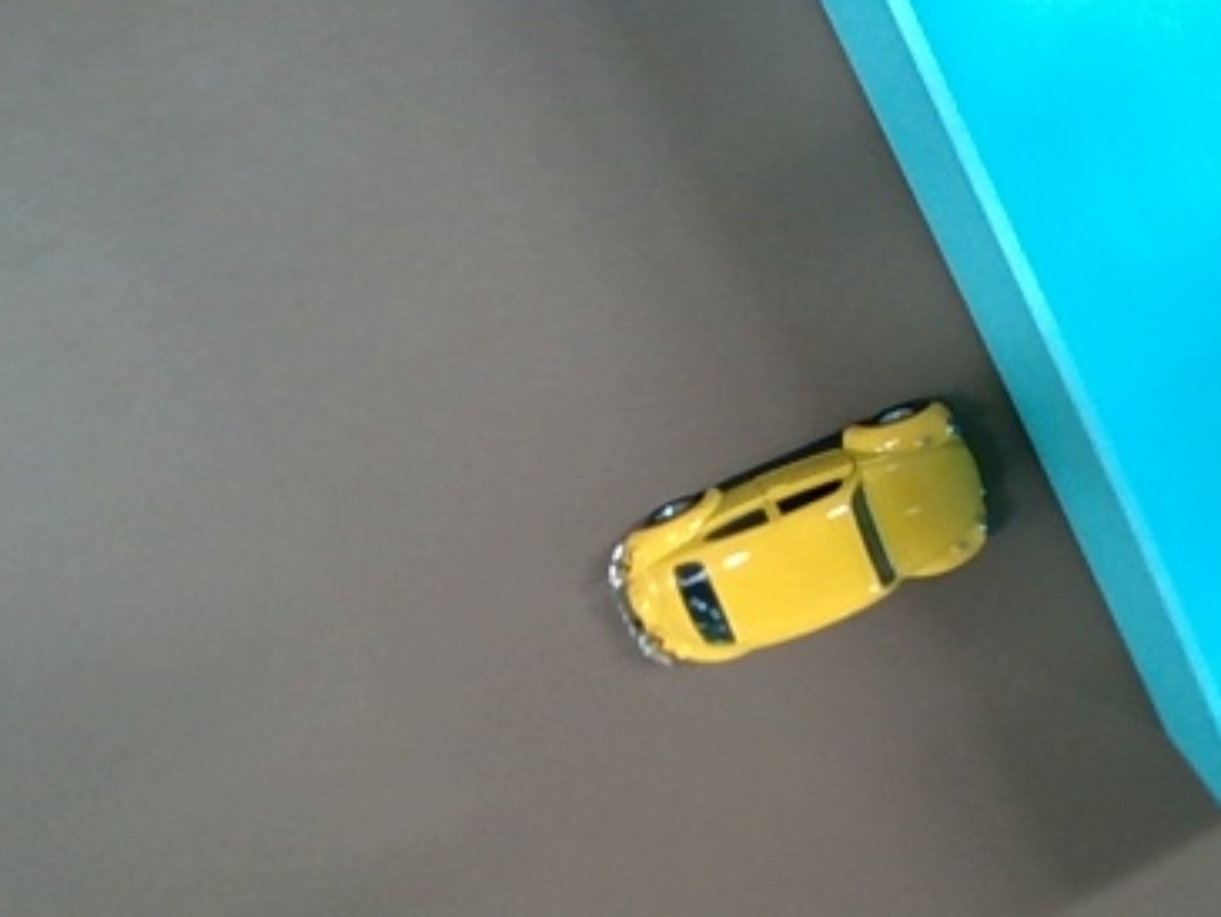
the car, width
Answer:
4.8 centimeters
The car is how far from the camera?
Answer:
35.6 centimeters
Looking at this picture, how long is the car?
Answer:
10.9 centimeters
